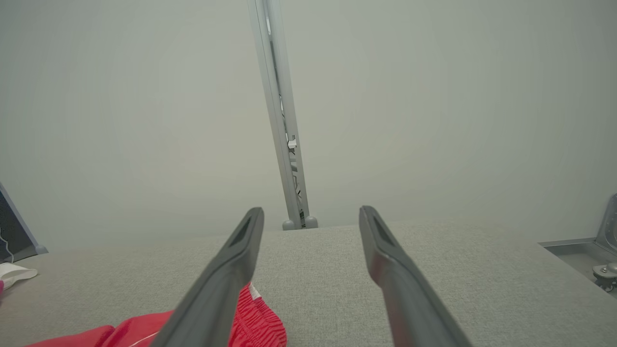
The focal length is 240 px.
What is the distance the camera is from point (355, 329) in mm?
234

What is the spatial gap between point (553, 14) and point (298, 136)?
0.685m

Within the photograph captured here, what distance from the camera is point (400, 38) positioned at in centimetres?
57.5

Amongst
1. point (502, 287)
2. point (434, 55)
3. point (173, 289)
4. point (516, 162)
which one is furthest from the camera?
point (516, 162)

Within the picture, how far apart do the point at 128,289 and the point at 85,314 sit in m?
0.053

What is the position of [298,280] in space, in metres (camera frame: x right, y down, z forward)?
(-0.012, 0.140, 0.310)

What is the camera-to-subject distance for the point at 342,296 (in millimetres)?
276

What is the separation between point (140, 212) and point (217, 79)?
1.654 ft

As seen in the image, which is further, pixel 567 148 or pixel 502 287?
pixel 567 148

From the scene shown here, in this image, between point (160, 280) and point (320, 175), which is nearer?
point (160, 280)

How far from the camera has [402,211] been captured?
733 mm

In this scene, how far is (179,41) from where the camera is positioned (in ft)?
1.967

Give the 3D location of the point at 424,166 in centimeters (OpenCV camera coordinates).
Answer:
(33.4, -1.9, 67.9)

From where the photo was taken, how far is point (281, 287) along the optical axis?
0.301 meters

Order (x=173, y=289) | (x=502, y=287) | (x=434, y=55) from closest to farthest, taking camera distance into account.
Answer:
(x=502, y=287)
(x=173, y=289)
(x=434, y=55)

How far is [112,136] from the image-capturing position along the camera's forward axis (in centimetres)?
69.1

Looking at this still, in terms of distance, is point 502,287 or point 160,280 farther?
point 160,280

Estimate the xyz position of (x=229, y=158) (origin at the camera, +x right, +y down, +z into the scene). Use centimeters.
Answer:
(-22.8, -4.1, 69.7)

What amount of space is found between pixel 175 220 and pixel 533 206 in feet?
3.640

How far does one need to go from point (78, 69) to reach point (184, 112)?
316 mm

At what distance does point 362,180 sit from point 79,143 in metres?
0.866

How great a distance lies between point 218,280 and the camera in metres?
0.071

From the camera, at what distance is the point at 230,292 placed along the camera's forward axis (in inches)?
2.83
